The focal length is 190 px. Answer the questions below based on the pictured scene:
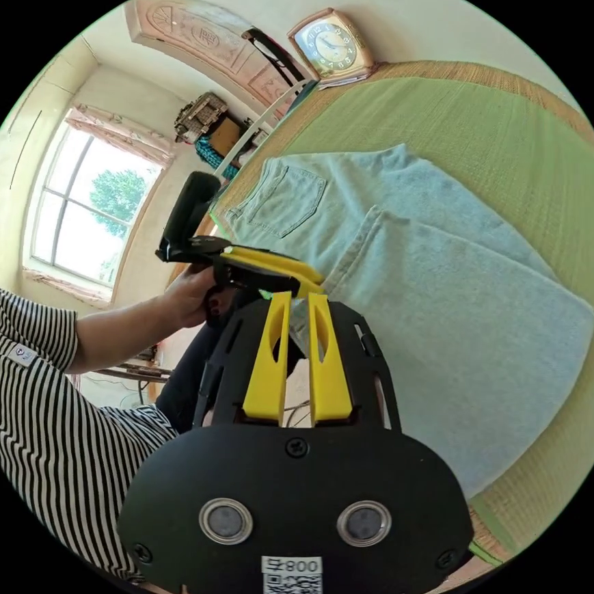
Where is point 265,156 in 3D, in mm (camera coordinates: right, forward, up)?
(-123, 628, 546)

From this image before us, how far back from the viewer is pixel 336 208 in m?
0.300

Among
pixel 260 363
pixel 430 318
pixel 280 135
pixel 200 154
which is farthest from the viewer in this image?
pixel 200 154

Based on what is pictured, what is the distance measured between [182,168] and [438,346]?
3045mm

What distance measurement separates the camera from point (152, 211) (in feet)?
6.853

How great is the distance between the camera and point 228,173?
6.466 ft

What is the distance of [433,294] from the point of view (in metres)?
0.173

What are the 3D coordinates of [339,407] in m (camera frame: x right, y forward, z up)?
(0.015, 0.060, -0.039)

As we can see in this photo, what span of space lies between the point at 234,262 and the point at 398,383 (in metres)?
0.207

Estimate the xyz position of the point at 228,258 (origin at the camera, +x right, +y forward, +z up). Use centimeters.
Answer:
(-7.0, 18.6, 4.0)

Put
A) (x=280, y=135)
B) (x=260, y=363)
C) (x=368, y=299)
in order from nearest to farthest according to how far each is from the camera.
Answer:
(x=260, y=363)
(x=368, y=299)
(x=280, y=135)

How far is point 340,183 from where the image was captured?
31.0cm

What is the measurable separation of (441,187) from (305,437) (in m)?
0.304

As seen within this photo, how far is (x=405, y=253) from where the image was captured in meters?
0.205

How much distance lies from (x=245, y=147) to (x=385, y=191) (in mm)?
2098

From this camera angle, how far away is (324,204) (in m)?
0.321

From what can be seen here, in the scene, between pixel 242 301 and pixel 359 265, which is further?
pixel 242 301

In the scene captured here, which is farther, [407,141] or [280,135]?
[280,135]

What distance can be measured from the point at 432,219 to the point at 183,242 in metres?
0.302

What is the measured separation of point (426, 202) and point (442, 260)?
0.295 ft

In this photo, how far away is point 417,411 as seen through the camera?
5.81 inches

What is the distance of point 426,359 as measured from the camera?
15.9 cm
